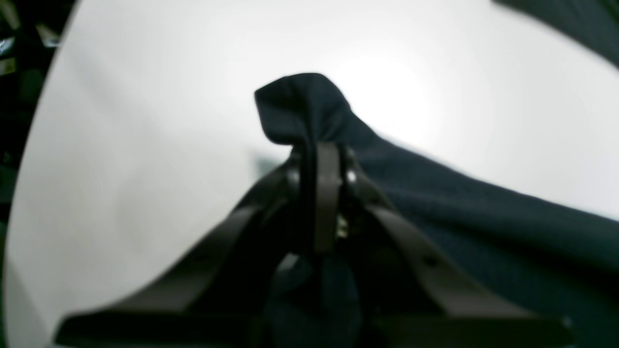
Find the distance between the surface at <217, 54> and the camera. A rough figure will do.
The camera is 193 mm from the surface at <217, 54>.
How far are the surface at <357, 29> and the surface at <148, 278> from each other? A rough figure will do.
Estimated: 220 mm.
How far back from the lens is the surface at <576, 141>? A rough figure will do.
About 155 mm from the camera.
